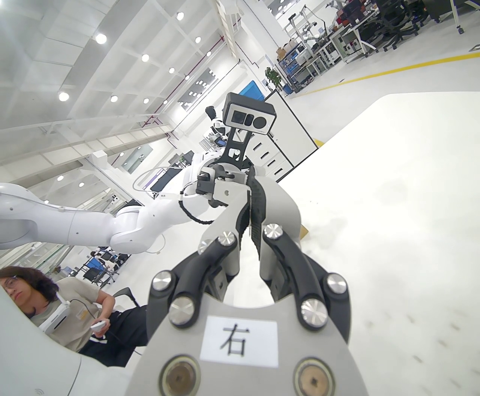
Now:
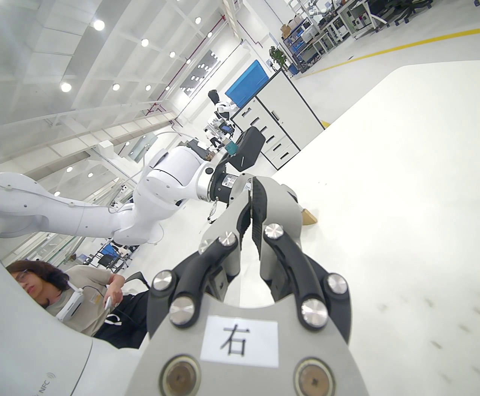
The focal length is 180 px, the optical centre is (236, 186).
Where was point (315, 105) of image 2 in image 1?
[308, 124]
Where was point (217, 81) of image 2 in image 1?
[214, 97]
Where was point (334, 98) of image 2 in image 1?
[326, 118]
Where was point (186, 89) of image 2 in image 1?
[184, 103]
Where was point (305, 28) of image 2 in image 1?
[299, 52]
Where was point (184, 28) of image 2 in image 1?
[184, 46]
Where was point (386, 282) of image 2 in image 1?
[372, 299]
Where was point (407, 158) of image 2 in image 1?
[391, 181]
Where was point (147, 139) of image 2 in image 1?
[142, 150]
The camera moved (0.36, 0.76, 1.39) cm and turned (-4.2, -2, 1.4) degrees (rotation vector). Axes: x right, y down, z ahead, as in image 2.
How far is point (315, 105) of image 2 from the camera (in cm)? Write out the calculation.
Same point in image 1: (308, 124)
Lens distortion: small
With the camera's turn undone = (308, 124) rotated by (4.2, 2, -1.4) degrees = (316, 106)
Parallax in x = 316 - 315 = 1 px, too small to triangulate
Depth ~ 287.8 cm
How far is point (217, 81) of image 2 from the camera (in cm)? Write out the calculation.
Same point in image 1: (214, 97)
Lens distortion: small
With the camera's turn undone = (214, 97) rotated by (4.2, 2, -1.4) degrees = (217, 81)
Parallax in x = 217 - 217 = 0 px, too small to triangulate
Depth ~ 545.4 cm
